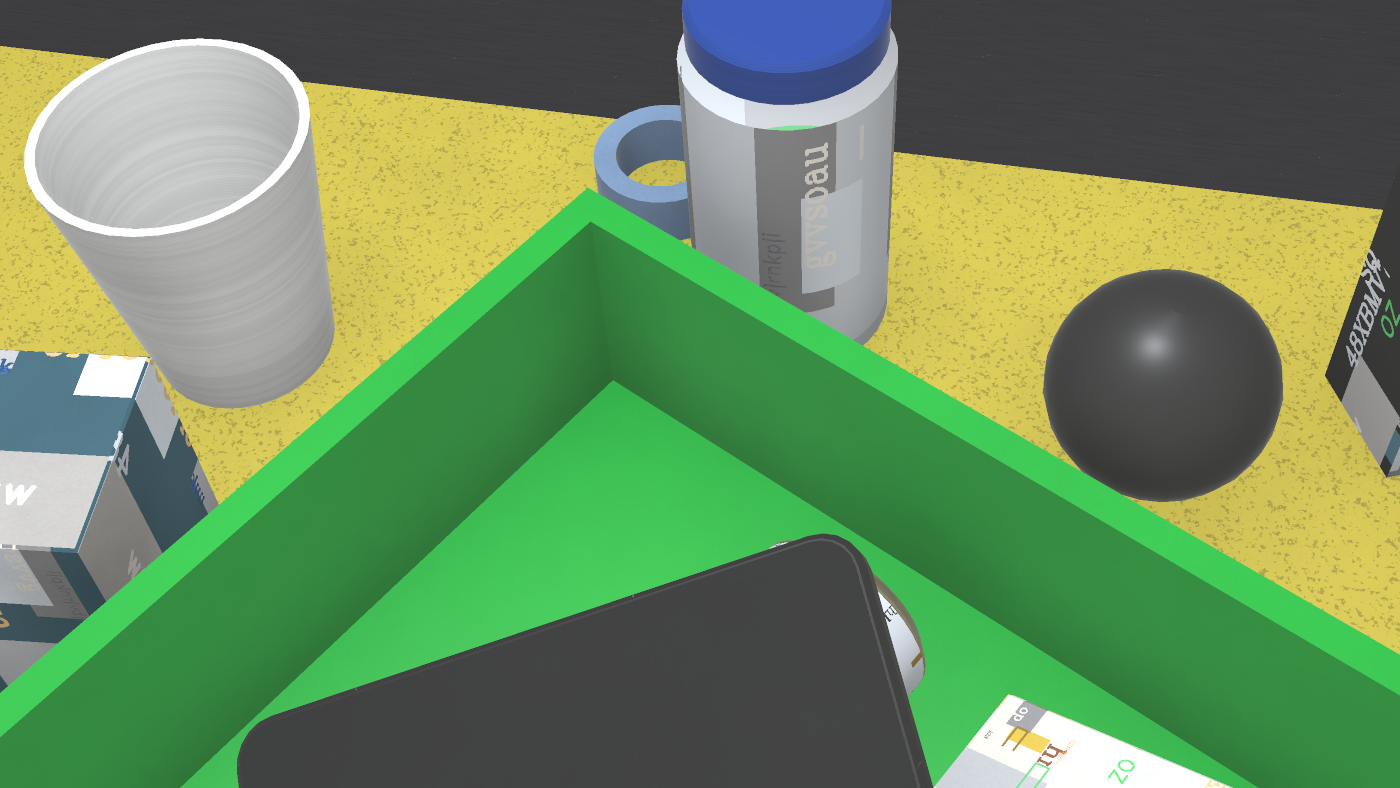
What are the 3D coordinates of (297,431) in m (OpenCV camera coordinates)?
(-0.126, 0.012, 0.564)

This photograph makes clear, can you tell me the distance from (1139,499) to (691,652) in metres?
0.180

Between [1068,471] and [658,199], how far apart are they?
0.197 metres

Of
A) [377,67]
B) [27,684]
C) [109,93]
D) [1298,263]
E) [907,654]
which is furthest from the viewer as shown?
[377,67]

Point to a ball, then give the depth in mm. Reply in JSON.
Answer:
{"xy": [1163, 385], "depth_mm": 483}

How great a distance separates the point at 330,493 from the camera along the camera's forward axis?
18.68 inches

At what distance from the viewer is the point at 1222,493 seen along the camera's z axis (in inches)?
20.94

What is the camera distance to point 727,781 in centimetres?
37.7

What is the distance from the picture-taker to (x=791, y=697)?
1.241ft

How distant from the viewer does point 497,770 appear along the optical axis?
0.395 meters

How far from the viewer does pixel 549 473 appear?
1.789 feet

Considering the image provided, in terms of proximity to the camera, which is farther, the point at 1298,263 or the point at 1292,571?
the point at 1298,263

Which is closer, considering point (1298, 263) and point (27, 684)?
point (27, 684)

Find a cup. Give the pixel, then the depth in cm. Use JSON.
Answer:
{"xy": [182, 162], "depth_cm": 56.7}

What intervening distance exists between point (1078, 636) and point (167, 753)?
24.4 centimetres

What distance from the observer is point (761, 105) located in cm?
48.2

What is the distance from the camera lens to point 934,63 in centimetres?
179.1

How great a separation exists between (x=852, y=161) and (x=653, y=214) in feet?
0.376

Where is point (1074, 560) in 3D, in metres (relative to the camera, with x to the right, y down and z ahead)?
(0.096, 0.042, 0.458)
